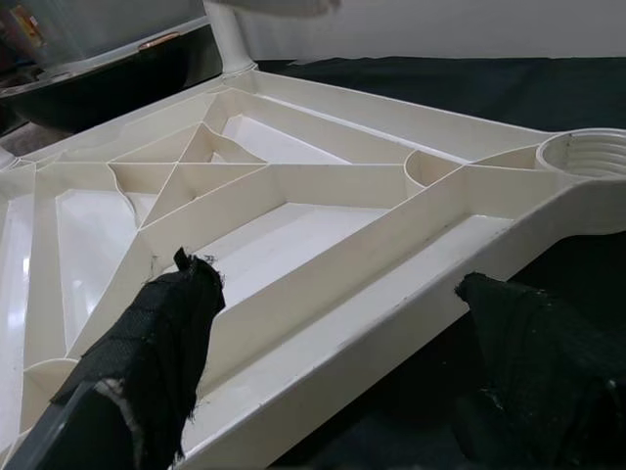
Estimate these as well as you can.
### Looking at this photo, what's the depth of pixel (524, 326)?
77 mm

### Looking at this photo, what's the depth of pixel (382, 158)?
263 mm

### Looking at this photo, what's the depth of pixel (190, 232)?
239 mm

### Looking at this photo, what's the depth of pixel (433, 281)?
133 mm

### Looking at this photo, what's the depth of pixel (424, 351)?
149 mm

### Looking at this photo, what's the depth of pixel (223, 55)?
508 mm

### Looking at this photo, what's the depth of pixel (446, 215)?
188 mm

